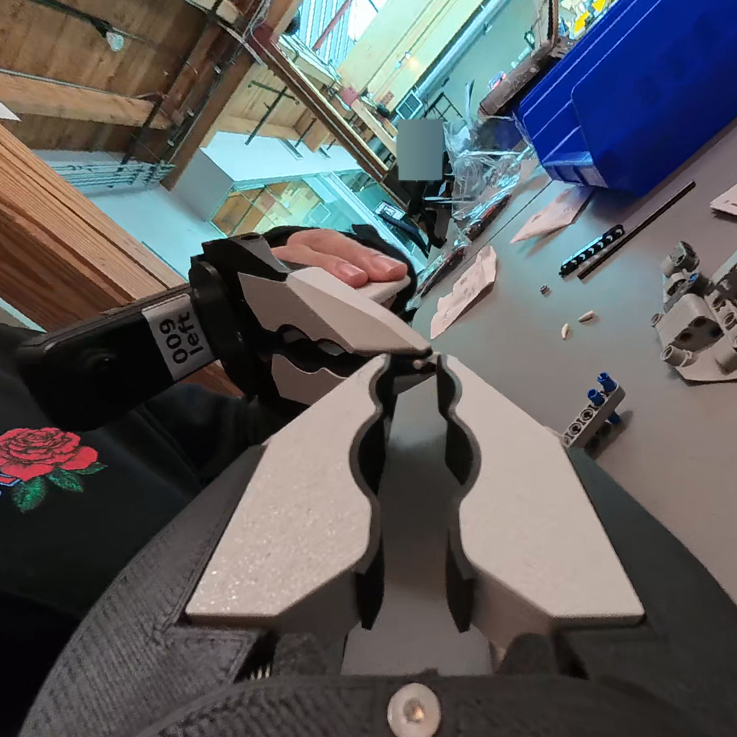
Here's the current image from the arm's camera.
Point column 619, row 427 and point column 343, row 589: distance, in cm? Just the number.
17.2
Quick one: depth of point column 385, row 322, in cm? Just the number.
15.8
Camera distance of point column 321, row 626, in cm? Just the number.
6.8
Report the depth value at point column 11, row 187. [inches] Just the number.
32.5
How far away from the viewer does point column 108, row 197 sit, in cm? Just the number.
444.9
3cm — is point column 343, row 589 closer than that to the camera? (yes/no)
No.
